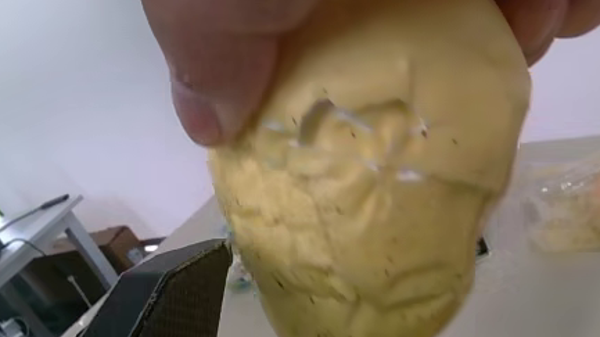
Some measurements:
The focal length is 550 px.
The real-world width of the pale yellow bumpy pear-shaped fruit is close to 6.0 centimetres.
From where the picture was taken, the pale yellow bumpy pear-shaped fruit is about 8.3 centimetres away.
